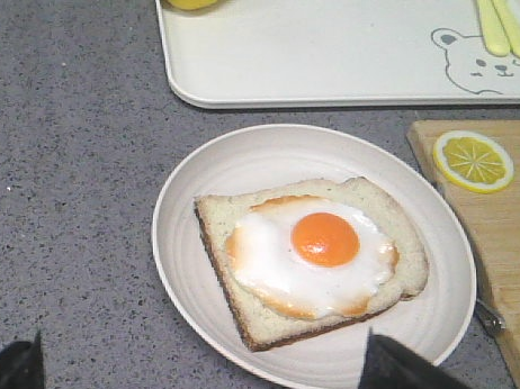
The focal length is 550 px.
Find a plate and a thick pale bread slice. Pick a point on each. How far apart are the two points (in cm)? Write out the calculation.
Plate: at (256, 157), depth ≈ 39.6 cm
Thick pale bread slice: at (265, 328), depth ≈ 31.1 cm
Offset in the image plane ≈ 11.0 cm
Depth offset = 39.6 - 31.1 = 8.5 cm
Distance = √(offset in the image plane² + depth offset²) = √(11.0² + 8.5²) = 13.9 cm
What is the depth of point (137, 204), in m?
0.374
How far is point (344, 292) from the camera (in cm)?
32.4
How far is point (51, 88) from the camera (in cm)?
43.0
